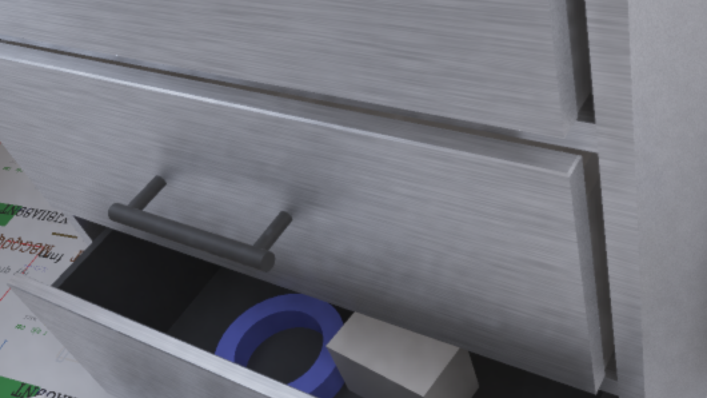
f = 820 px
Estimate the distance between the camera and the block near [404, 371]. A rough figure will do. Answer in a sentence.
Answer: In this image, the depth of the block near [404, 371] is roughly 566 mm.
For this image, determine the depth of the spot at pixel [107, 253]. A rough figure will do. Answer in a sentence.
Answer: In camera coordinates, the spot at pixel [107, 253] has a depth of 672 mm.
Is the spot at pixel [66, 243] in front of the spot at pixel [424, 64], as seen from the camera? Yes or no?
Answer: no
Is the spot at pixel [390, 78] in excess of 710 mm from the lens? Yes or no?
Answer: no
From the camera, how far is the spot at pixel [182, 327]? A rough figure will do. Answer in a sentence.
Answer: The distance between the lens and the spot at pixel [182, 327] is 742 mm.
